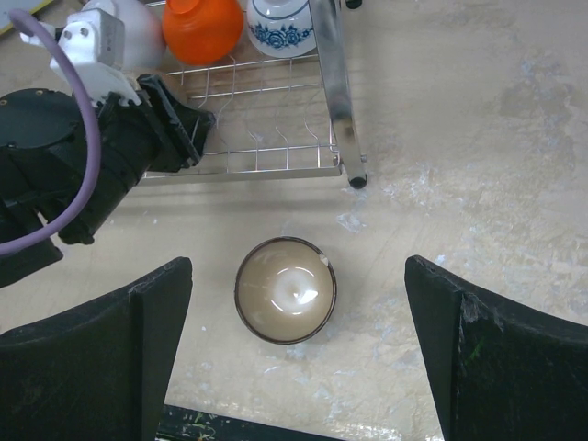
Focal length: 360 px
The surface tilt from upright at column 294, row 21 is 45 deg.
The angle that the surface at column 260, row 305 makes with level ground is 73 deg.
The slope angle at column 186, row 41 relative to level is 59 deg.
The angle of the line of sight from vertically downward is 19 deg.
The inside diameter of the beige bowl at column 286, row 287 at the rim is 103 millimetres.
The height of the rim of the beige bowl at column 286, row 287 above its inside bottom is 57 millimetres.
